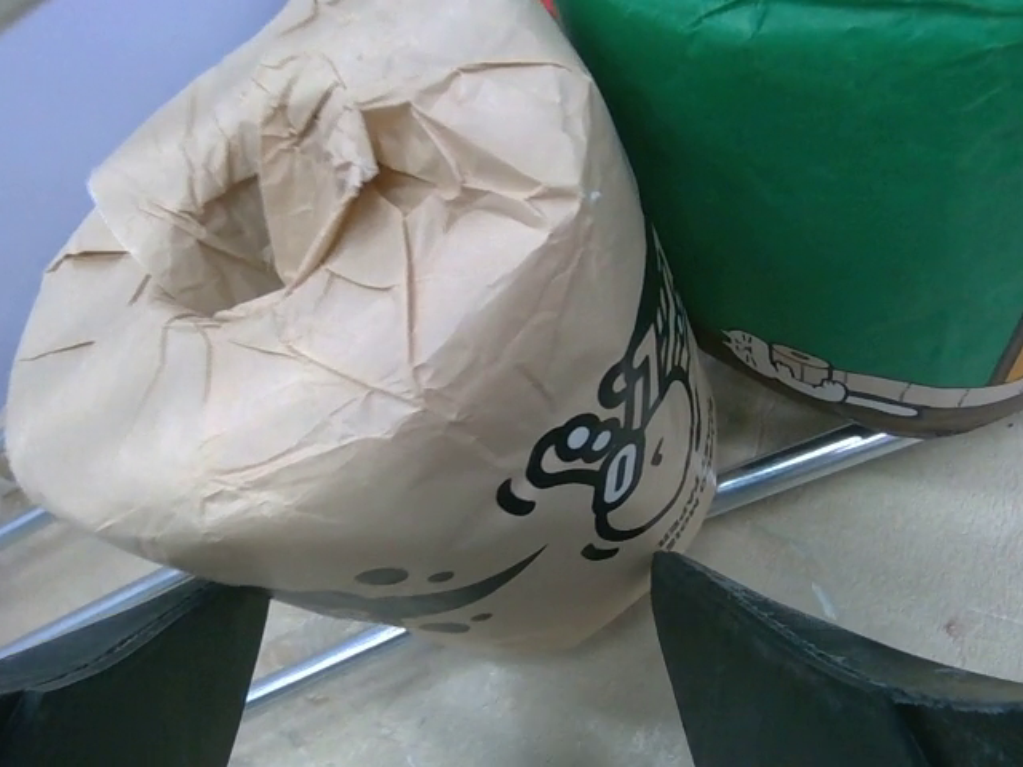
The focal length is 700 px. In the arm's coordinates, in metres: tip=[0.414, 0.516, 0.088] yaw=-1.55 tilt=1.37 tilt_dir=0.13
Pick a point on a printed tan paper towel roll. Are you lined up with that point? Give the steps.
Printed tan paper towel roll: at (387, 352)
Going straight down, the gripper lands at: (458, 563)
Gap right in the picture ≈ 0.027 m (measured parallel to the ground, though from here the point appears left of the landing spot)
Gap up in the picture ≈ -0.004 m
Picture right, in the arm's axes = (cos(yaw), sin(yaw)) = (cos(-1.55), sin(-1.55)) = (0.021, -1.000)
Picture up, in the arm's axes = (-sin(yaw), cos(yaw)) = (1.000, 0.021)
Move = gap right × picture right + gap up × picture up = 0.027 × (0.021, -1.000) + (-0.004) × (1.000, 0.021) = (-0.003, -0.027) m
Target = tip + move = (0.414, 0.516) + (-0.003, -0.027) = (0.411, 0.489) m
Distance to move = √((-0.003)² + (-0.027)²) = 0.027 m
Lined up (within 0.02 m)? 0.027 ≥ 0.02, so no
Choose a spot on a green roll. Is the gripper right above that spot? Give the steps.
Green roll: at (867, 174)
Going straight down, the gripper lands at: (458, 563)
Gap right in the picture ≈ 0.085 m
Gap up in the picture ≈ 0.020 m
Picture right, in the arm's axes = (cos(yaw), sin(yaw)) = (cos(-1.55), sin(-1.55)) = (0.021, -1.000)
Picture up, in the arm's axes = (-sin(yaw), cos(yaw)) = (1.000, 0.021)
Move = gap right × picture right + gap up × picture up = 0.085 × (0.021, -1.000) + 0.020 × (1.000, 0.021) = (0.022, -0.085) m
Target = tip + move = (0.414, 0.516) + (0.022, -0.085) = (0.436, 0.431) m
Distance to move = √(0.022² + (-0.085)²) = 0.088 m
Lined up (within 0.02 m)? 0.088 ≥ 0.02, so no
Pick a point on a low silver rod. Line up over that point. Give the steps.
Low silver rod: at (803, 465)
Going straight down, the gripper lands at: (458, 563)
Gap right in the picture ≈ 0.073 m
Gap up in the picture ≈ 0.025 m
Picture right, in the arm's axes = (cos(yaw), sin(yaw)) = (cos(-1.55), sin(-1.55)) = (0.021, -1.000)
Picture up, in the arm's axes = (-sin(yaw), cos(yaw)) = (1.000, 0.021)
Move = gap right × picture right + gap up × picture up = 0.073 × (0.021, -1.000) + 0.025 × (1.000, 0.021) = (0.027, -0.072) m
Target = tip + move = (0.414, 0.516) + (0.027, -0.072) = (0.441, 0.444) m
Distance to move = √(0.027² + (-0.072)²) = 0.077 m
Lined up to begin with (within 0.02 m)? 0.077 ≥ 0.02, so no
